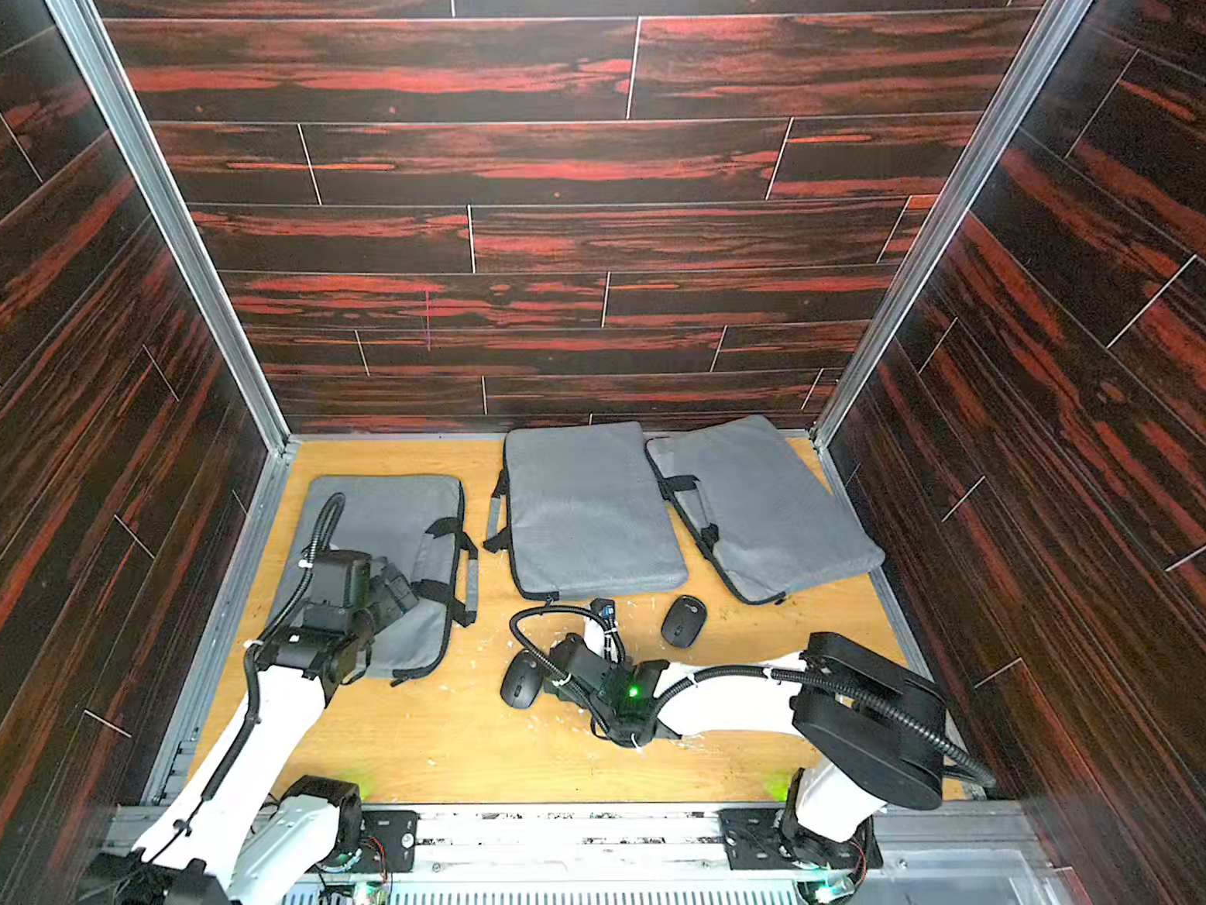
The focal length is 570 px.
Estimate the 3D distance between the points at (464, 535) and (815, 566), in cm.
61.5
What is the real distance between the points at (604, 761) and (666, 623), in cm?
23.8
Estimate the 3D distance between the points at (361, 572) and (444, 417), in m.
0.602
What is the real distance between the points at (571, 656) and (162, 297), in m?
0.814
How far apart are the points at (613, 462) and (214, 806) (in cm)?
87.2
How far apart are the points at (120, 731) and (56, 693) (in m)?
0.145
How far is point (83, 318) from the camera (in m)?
0.718
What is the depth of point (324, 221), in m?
0.892
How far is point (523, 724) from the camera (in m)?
0.853
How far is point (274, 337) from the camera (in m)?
1.052
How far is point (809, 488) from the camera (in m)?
1.103
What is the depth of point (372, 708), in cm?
86.7
